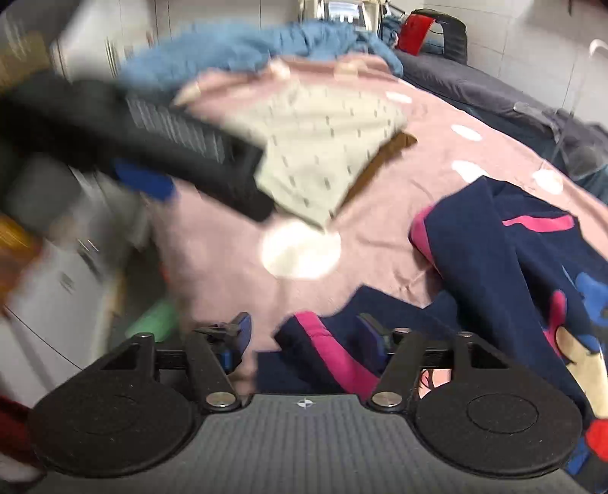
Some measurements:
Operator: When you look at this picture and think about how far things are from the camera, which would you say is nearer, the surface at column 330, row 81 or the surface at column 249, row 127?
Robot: surface at column 249, row 127
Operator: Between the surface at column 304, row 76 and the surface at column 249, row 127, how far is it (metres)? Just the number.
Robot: 0.465
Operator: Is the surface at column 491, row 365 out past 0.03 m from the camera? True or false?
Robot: True
